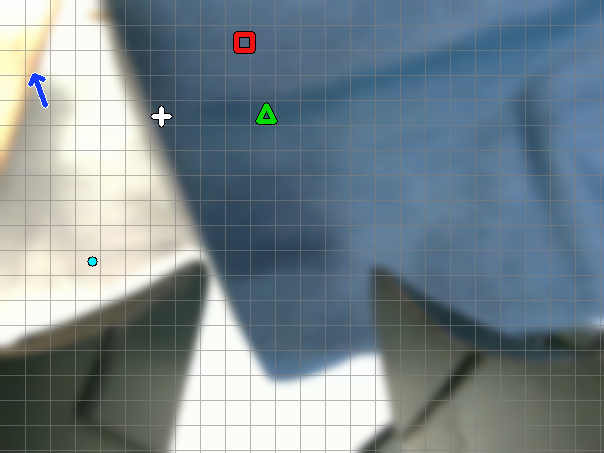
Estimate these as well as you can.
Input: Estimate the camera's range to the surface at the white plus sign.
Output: The surface at the white plus sign sits about 15cm away.
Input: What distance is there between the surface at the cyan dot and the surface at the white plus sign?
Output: They're about 7cm apart.
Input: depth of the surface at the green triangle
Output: I'd estimate 16cm.
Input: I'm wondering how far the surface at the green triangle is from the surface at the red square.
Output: Around 3cm.
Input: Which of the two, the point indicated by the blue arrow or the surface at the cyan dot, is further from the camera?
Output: The farther one is the surface at the cyan dot.
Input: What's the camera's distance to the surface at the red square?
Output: The camera is 15cm from the surface at the red square.
